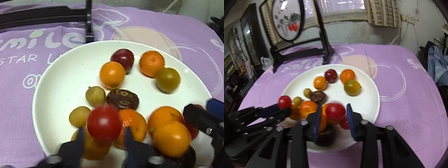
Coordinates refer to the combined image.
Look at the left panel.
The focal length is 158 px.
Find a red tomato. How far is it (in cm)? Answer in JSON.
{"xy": [103, 123], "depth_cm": 11.0}
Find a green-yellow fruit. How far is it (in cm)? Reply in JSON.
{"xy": [167, 80], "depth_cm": 22.2}
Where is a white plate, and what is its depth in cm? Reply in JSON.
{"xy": [62, 81], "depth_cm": 22.2}
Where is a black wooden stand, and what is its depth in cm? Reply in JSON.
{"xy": [21, 17], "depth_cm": 30.4}
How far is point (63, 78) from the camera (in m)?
0.23
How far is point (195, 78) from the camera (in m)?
0.24
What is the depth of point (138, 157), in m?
0.08
